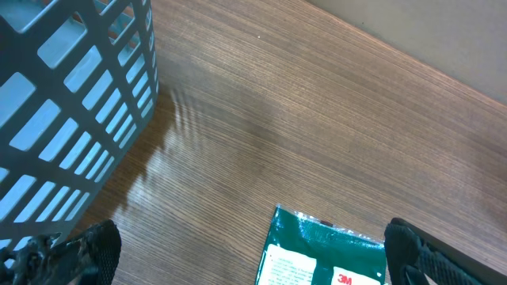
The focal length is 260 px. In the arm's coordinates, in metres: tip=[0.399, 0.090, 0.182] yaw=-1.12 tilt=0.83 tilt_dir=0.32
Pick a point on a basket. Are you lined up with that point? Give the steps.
Basket: at (80, 82)
Spot straight below the gripper: (225, 238)
Gap right in the image ≈ -0.095 m
Gap up in the image ≈ 0.080 m
Image right, in the arm's axes = (cos(yaw), sin(yaw)) = (cos(-1.12), sin(-1.12)) = (0.436, -0.900)
Image up, in the arm's axes = (-sin(yaw), cos(yaw)) = (0.900, 0.436)
Move = gap right · image right + gap up · image up = -0.095 · (0.436, -0.900) + 0.080 · (0.900, 0.436) = (0.031, 0.120) m
Target = tip + move = (0.399, 0.090) + (0.031, 0.120) = (0.430, 0.210) m
Length of the move = √(0.031² + 0.120²) = 0.124 m
Lined up (within 0.02 m)? 0.124 ≥ 0.02, so no
